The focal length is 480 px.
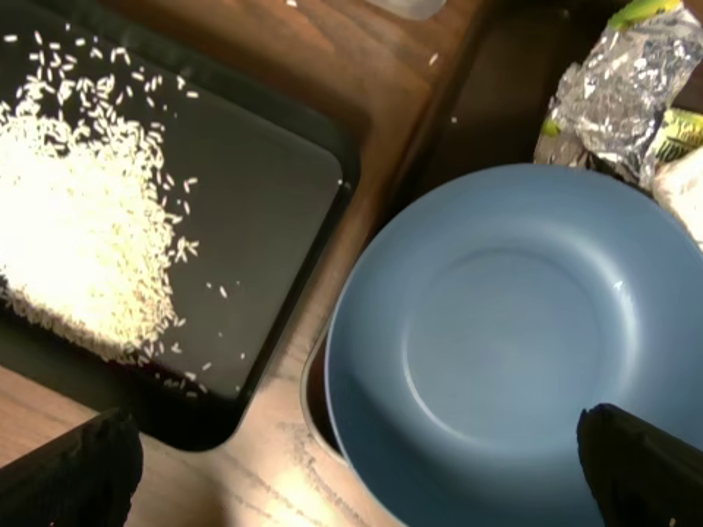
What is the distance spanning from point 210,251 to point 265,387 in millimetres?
87

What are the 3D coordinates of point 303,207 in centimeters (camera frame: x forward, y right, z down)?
(27.6, -2.7, -3.3)

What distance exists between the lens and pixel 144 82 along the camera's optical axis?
0.889ft

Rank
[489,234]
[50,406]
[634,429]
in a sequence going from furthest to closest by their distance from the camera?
1. [50,406]
2. [489,234]
3. [634,429]

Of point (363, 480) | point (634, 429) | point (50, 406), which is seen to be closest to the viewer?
point (634, 429)

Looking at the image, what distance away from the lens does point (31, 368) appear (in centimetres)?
27.4

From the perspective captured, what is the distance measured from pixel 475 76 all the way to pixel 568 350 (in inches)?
6.64

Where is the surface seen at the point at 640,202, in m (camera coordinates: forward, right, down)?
(0.227, 0.140, -0.029)

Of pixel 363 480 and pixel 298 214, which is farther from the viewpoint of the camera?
pixel 298 214

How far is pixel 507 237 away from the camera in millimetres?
268

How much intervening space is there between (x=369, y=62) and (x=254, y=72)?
6.7cm

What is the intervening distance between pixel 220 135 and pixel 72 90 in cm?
8.8

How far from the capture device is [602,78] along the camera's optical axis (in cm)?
23.4

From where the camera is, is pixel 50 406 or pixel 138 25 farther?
pixel 50 406

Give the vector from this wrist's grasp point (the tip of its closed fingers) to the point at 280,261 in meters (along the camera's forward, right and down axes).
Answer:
(0.183, -0.042, -0.035)

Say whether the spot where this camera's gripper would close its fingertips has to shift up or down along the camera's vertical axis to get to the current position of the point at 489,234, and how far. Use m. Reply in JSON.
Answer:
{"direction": "up", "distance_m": 0.050}

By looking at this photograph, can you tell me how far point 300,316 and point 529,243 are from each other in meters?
0.14

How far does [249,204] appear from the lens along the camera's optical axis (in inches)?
10.85

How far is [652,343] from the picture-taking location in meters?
0.26

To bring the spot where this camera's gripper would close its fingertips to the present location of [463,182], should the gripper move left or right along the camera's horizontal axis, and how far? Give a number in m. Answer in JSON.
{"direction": "right", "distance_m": 0.053}

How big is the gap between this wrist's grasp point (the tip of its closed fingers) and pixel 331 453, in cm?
20.8

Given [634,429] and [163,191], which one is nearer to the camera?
[634,429]

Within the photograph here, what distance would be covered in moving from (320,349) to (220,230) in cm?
9.0

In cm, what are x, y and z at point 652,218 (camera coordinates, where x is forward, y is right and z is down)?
(22.9, 14.7, -2.2)

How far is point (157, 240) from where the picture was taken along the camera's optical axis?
0.28m

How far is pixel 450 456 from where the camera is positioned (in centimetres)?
27.9

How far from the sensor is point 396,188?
0.907ft
